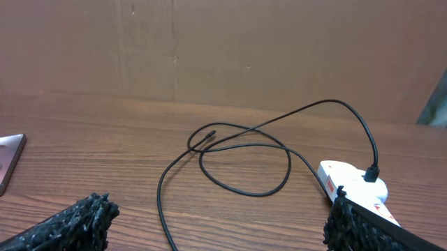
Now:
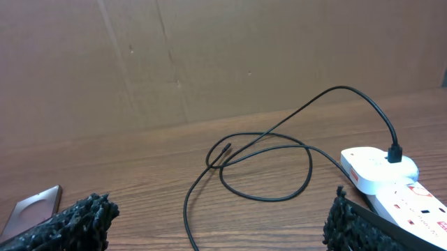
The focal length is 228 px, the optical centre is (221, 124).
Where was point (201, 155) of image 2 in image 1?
[183, 135]
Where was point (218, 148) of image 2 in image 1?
[202, 133]
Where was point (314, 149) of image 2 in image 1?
[296, 154]
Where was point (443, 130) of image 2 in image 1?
[411, 162]
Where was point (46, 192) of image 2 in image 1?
[7, 139]
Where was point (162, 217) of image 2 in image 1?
[133, 189]
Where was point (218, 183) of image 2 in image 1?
[196, 167]
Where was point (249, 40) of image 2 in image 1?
[256, 34]
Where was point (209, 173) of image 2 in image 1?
[188, 156]
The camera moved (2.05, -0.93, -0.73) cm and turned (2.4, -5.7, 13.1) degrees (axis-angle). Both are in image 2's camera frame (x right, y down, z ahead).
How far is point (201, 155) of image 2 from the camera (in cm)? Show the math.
Match in image 1: (183, 135)
Lens distortion: small
Without the rotation = (183, 135) rotated by (-2.4, 5.7, -13.1) degrees = (210, 150)
Disparity in x = 210 - 201 = 9 px, too small to triangulate
Depth by eye ≈ 48.7 cm
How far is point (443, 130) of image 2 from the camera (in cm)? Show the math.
Match in image 1: (411, 162)
Lens distortion: small
Without the rotation = (411, 162) rotated by (-2.4, 5.7, -13.1) degrees = (459, 125)
Disparity in x = 459 - 443 = 16 px
Pixels from centre = 459 - 221 = 238 px
Depth = (focal length · move right - pixels from centre · move ahead) / disparity = (228 · 2.05 - 238 · (-0.73)) / 16 = (467.4 - (-173.74)) / 16 = 641.14 / 16 = 40.1 cm
